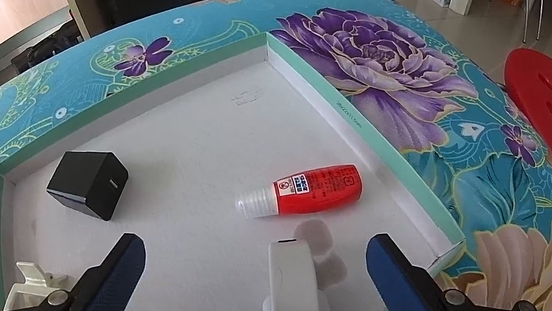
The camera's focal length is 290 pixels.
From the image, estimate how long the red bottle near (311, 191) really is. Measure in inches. ~2.9 in.
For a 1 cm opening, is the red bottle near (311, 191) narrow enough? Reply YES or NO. NO.
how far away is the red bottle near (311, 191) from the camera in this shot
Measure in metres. ~0.164 m.
